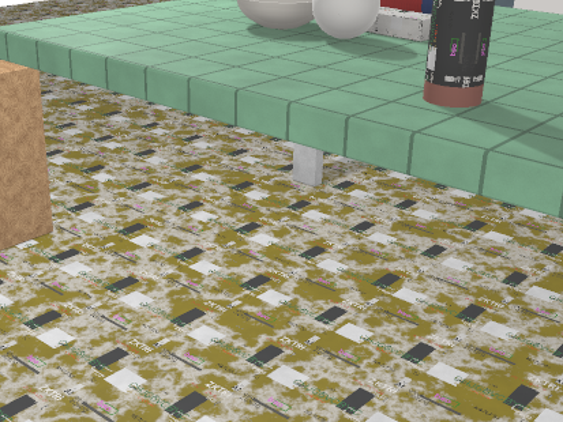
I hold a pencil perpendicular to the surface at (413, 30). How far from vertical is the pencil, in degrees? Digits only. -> 89
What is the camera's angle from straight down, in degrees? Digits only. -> 67
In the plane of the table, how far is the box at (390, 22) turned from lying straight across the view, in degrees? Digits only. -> 44
